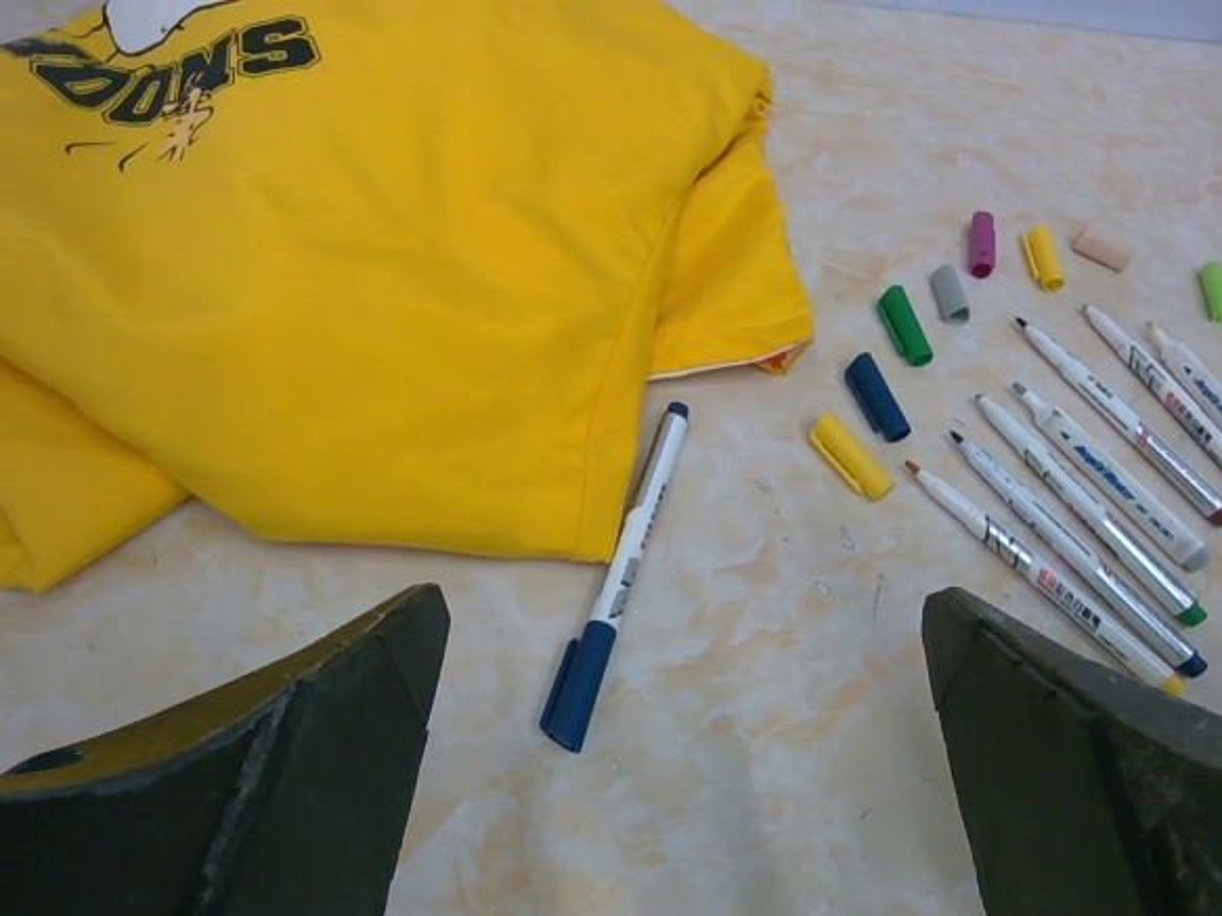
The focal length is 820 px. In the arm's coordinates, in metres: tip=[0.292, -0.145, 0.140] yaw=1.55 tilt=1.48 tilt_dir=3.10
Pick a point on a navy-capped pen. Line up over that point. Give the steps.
Navy-capped pen: pixel (566, 717)
Spot straight below the gripper: (599, 794)
Offset right in the picture ≈ -0.012 m
Offset up in the picture ≈ 0.019 m
Picture right, in the arm's axes = (cos(yaw), sin(yaw)) = (cos(1.55), sin(1.55)) = (0.021, 1.000)
Picture up, in the arm's axes = (-sin(yaw), cos(yaw)) = (-1.000, 0.021)
Move = offset right · picture right + offset up · picture up = -0.012 · (0.021, 1.000) + 0.019 · (-1.000, 0.021) = (-0.019, -0.012) m
Target = tip + move = (0.292, -0.145) + (-0.019, -0.012) = (0.273, -0.157) m
Distance to move = √((-0.019)² + (-0.012)²) = 0.022 m
Lined up already (within 0.02 m)? 0.022 ≥ 0.02, so no
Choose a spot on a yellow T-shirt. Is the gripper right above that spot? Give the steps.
Yellow T-shirt: pixel (357, 267)
Spot straight below the gripper: (599, 794)
Offset right in the picture ≈ -0.096 m
Offset up in the picture ≈ 0.144 m
Picture right, in the arm's axes = (cos(yaw), sin(yaw)) = (cos(1.55), sin(1.55)) = (0.021, 1.000)
Picture up, in the arm's axes = (-sin(yaw), cos(yaw)) = (-1.000, 0.021)
Move = offset right · picture right + offset up · picture up = -0.096 · (0.021, 1.000) + 0.144 · (-1.000, 0.021) = (-0.146, -0.093) m
Target = tip + move = (0.292, -0.145) + (-0.146, -0.093) = (0.146, -0.238) m
Distance to move = √((-0.146)² + (-0.093)²) = 0.173 m
Lined up (within 0.02 m)? 0.173 ≥ 0.02, so no
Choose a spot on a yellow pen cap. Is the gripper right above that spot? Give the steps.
Yellow pen cap: pixel (1040, 252)
Spot straight below the gripper: (599, 794)
Offset right in the picture ≈ 0.216 m
Offset up in the picture ≈ 0.290 m
Picture right, in the arm's axes = (cos(yaw), sin(yaw)) = (cos(1.55), sin(1.55)) = (0.021, 1.000)
Picture up, in the arm's axes = (-sin(yaw), cos(yaw)) = (-1.000, 0.021)
Move = offset right · picture right + offset up · picture up = 0.216 · (0.021, 1.000) + 0.290 · (-1.000, 0.021) = (-0.285, 0.222) m
Target = tip + move = (0.292, -0.145) + (-0.285, 0.222) = (0.007, 0.077) m
Distance to move = √((-0.285)² + 0.222²) = 0.361 m
Lined up (within 0.02 m)? 0.361 ≥ 0.02, so no
